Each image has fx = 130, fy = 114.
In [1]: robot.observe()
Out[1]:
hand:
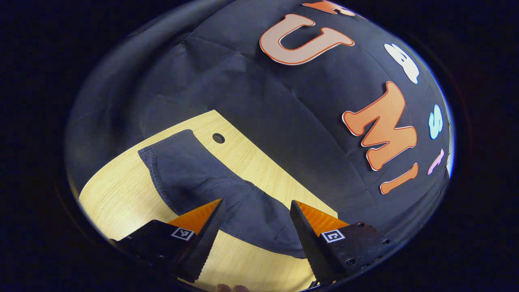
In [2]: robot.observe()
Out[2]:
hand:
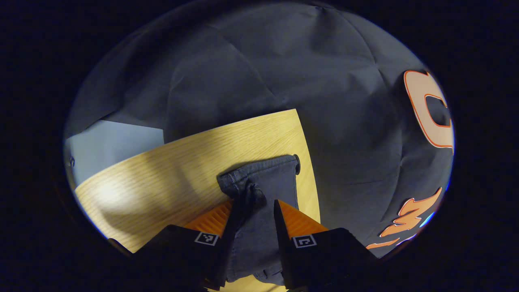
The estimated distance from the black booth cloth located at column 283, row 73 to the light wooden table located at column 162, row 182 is 18.5 inches.
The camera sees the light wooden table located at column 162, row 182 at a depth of 3.5 inches.
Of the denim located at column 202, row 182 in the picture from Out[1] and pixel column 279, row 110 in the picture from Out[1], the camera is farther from pixel column 279, row 110 in the picture from Out[1].
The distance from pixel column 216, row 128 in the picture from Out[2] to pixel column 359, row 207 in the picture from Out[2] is 24.0 inches.
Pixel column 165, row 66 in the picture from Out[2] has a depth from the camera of 11.4 inches.
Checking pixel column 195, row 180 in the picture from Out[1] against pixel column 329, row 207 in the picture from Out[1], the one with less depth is pixel column 195, row 180 in the picture from Out[1].
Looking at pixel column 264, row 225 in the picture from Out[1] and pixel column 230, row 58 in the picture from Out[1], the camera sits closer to pixel column 264, row 225 in the picture from Out[1].
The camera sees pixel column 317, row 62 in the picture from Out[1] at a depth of 12.9 inches.
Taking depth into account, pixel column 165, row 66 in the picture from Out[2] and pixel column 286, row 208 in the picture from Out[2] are 22.9 inches apart.
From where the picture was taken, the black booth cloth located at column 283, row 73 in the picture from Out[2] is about 14.7 inches away.
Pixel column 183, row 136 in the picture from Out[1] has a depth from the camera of 16.5 inches.
